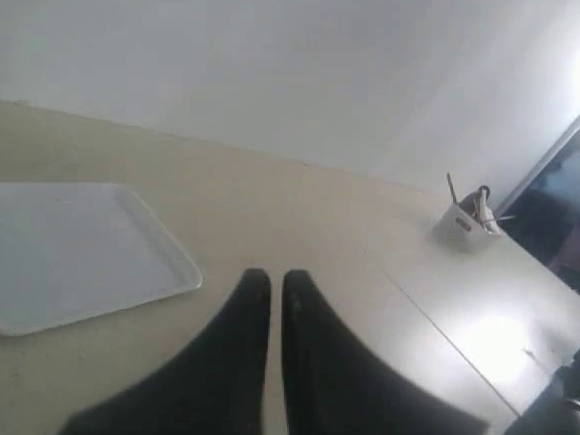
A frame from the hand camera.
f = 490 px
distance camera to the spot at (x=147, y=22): 66 cm.
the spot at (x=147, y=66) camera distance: 71 cm.
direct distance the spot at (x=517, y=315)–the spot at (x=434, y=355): 35 cm.
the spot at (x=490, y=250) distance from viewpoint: 122 cm.
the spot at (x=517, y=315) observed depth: 93 cm.
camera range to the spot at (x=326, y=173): 108 cm.
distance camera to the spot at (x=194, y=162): 79 cm.
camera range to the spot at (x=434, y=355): 66 cm.
